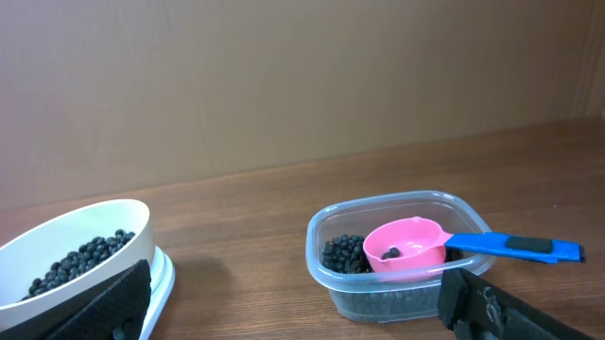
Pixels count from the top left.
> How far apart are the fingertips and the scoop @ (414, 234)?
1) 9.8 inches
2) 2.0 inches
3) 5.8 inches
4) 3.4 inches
1
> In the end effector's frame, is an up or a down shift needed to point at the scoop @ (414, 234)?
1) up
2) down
2
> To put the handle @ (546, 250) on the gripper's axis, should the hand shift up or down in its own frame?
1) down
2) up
1
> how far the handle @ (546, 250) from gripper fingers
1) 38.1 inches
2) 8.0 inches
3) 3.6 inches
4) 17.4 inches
2
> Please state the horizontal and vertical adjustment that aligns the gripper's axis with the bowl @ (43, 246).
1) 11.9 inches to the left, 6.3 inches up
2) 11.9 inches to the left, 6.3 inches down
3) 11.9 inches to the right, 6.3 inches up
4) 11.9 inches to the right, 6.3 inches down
2
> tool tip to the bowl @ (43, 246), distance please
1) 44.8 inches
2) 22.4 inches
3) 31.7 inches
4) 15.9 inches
4
